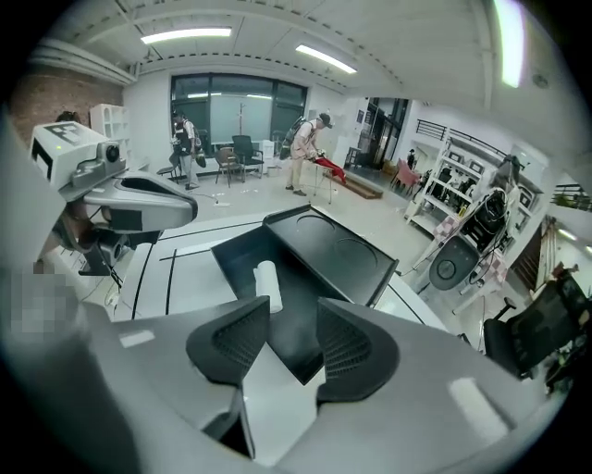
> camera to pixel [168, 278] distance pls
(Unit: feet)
0.7
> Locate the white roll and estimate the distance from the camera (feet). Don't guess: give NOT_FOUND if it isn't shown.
[266, 286], 0.7 ft
